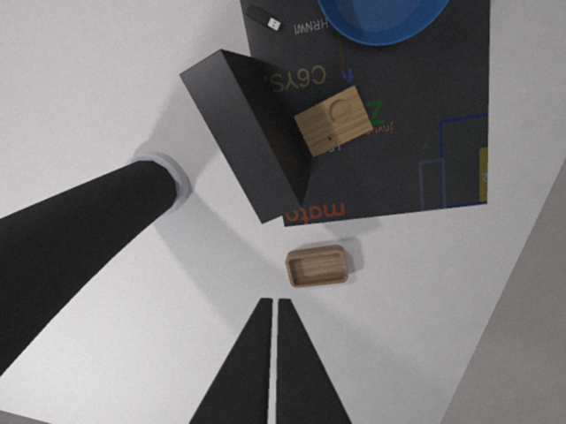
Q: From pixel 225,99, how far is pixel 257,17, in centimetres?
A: 13.7
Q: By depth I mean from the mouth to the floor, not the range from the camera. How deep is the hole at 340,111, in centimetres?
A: 0.6
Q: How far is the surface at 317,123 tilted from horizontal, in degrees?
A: 0
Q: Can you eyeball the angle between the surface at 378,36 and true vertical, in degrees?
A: 26
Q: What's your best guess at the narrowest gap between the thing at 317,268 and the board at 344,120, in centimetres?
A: 12.6
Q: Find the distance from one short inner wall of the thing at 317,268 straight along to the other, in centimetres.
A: 7.2
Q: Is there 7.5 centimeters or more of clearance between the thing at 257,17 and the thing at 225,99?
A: no
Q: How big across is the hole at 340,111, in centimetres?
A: 2.7
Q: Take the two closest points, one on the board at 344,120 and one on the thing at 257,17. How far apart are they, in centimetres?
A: 9.0
